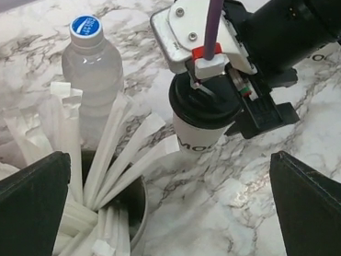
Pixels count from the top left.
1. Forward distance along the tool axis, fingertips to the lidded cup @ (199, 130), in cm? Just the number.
17.5
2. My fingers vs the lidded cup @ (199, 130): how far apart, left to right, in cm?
2.6 right
